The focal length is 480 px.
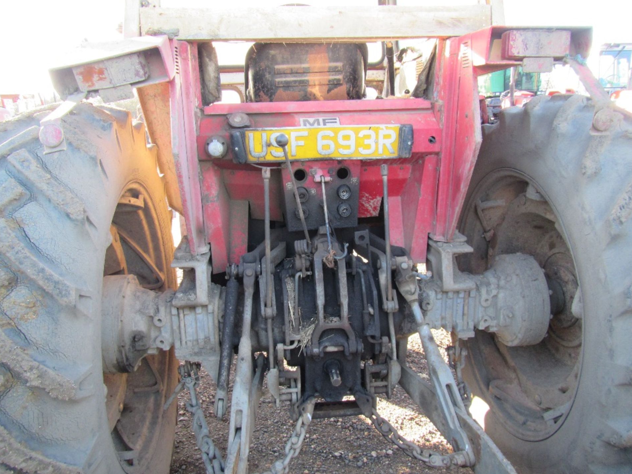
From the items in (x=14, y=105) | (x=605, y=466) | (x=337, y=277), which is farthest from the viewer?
(x=14, y=105)

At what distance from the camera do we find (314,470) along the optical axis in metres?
2.54

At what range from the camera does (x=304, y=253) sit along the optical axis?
6.63 ft

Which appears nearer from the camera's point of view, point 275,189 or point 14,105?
point 275,189

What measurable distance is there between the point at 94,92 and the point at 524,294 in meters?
1.86

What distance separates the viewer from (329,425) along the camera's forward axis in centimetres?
294

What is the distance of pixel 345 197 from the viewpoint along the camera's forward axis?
215 centimetres

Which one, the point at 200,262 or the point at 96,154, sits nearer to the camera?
the point at 96,154

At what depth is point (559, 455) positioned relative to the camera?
179 centimetres

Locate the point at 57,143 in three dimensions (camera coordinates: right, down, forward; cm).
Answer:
(-72, -26, 135)

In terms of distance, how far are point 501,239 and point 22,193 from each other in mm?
2120

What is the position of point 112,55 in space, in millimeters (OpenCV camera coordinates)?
(-657, -584, 1556)

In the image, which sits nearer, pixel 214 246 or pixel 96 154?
pixel 96 154

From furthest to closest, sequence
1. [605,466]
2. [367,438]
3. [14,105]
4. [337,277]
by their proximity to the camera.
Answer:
[14,105]
[367,438]
[337,277]
[605,466]

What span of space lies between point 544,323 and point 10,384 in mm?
1960

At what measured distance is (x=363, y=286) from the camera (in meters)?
2.02

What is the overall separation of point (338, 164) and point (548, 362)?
138 centimetres

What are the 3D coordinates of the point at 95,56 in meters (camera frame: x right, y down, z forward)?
(-0.71, -0.58, 1.56)

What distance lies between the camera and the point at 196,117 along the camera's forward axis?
2040 millimetres

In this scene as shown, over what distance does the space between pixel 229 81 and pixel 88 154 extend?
2.28 m

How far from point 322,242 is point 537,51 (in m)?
1.09

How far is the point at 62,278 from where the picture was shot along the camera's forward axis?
1.34 m

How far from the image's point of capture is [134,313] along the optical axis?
1.95m
